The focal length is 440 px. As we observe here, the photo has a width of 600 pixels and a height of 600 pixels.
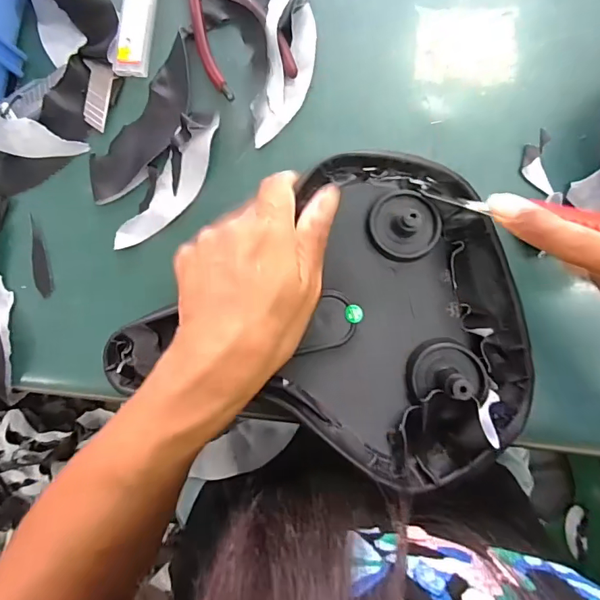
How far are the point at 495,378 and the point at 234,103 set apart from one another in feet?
0.80

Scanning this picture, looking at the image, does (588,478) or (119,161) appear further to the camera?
(588,478)

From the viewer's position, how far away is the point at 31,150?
11.73 inches

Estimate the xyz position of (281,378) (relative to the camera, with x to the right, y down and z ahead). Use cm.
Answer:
(-1.3, 4.1, 26.1)

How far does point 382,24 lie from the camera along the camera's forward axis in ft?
1.00

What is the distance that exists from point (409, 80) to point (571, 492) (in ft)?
3.40

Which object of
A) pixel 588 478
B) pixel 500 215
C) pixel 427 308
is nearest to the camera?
pixel 500 215

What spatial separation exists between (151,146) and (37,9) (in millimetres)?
145

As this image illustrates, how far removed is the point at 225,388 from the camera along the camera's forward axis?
214 millimetres

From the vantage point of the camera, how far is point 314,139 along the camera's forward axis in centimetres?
31.1

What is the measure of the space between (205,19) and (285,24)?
62 millimetres

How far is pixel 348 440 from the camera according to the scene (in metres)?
0.26

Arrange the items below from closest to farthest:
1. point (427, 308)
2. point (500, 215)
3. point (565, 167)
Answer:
point (500, 215), point (427, 308), point (565, 167)

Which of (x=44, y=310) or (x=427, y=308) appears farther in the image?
(x=44, y=310)

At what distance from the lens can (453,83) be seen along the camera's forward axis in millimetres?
309

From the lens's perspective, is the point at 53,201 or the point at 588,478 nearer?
the point at 53,201

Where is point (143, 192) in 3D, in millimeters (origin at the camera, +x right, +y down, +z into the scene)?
(-118, -82, 308)

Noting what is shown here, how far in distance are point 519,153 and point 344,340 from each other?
0.18 meters

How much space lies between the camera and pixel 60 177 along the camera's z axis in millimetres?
308

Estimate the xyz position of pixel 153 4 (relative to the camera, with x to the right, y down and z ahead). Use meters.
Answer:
(-0.112, -0.226, 0.291)

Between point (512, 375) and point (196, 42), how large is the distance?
0.997 feet

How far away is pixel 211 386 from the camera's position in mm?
212

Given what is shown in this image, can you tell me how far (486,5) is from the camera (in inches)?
11.98
